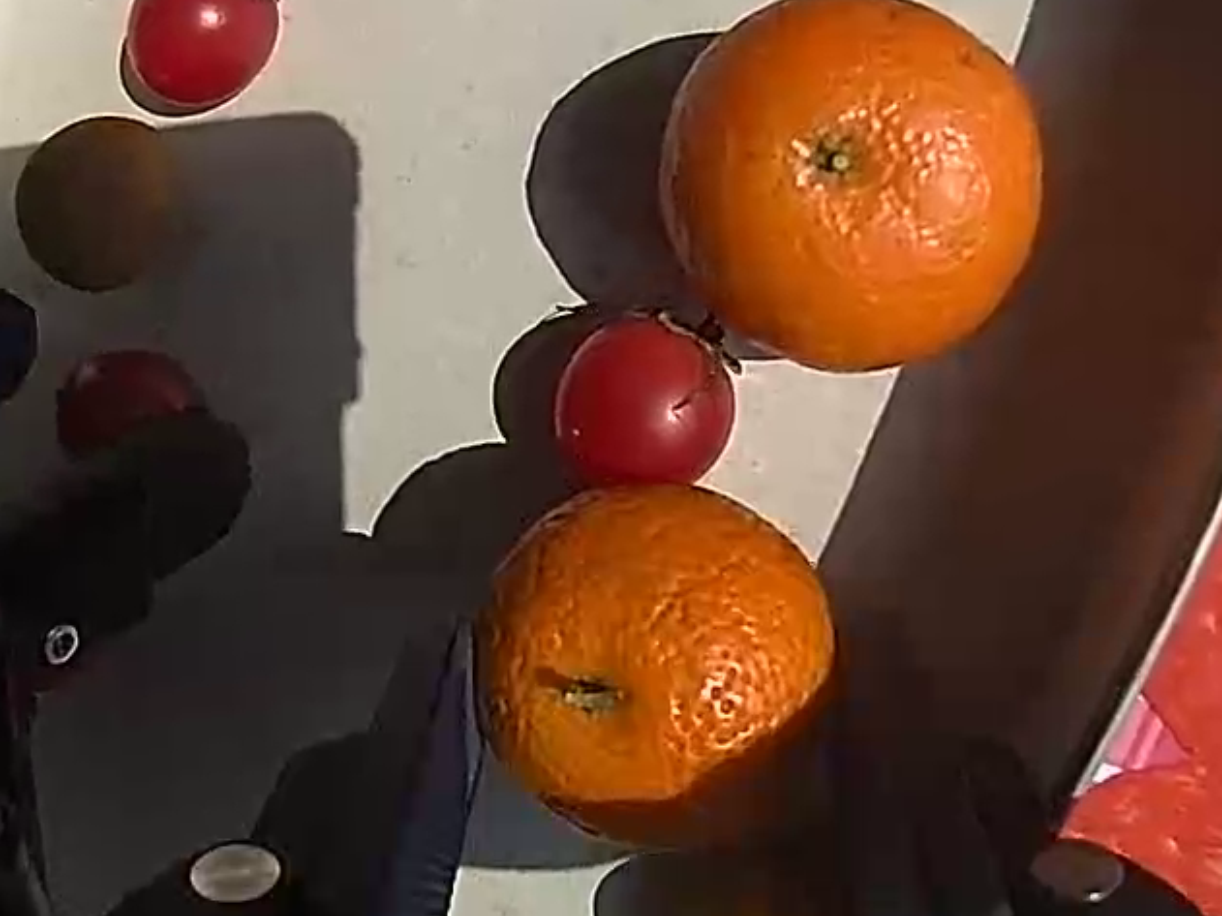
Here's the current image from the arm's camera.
<question>If I stand where the camera is, which way do I move my hand to go from the red tomato at column 208, row 8 to the small orange at column 649, row 638, left or right?</question>
<answer>Right</answer>
<question>Which direction, left or right, should a viewer glance to move from the red tomato at column 208, row 8 over to the small orange at column 649, row 638 in this picture?</question>
<answer>Right</answer>
